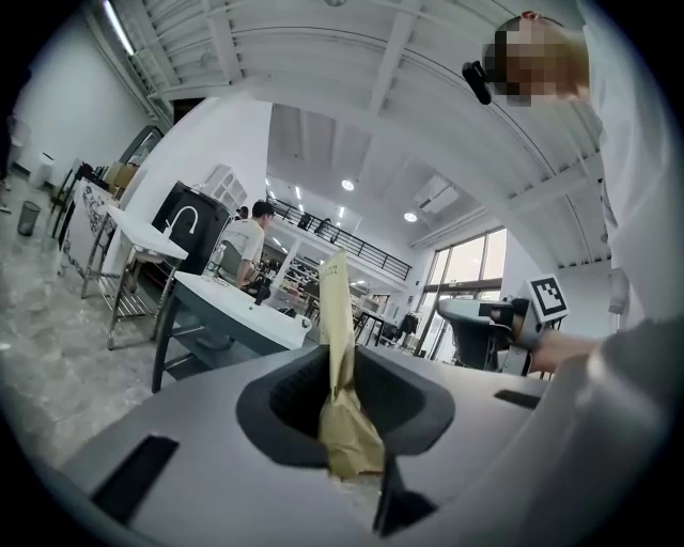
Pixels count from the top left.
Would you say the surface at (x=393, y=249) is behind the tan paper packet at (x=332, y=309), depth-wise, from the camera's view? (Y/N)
Y
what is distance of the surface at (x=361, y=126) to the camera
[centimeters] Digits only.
129.5
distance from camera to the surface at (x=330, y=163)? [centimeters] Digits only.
557.2
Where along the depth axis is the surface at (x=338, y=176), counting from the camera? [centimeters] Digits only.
595.5
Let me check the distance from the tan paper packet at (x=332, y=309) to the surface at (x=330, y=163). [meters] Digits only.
6.868
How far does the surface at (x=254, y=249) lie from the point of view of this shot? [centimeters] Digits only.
124.0
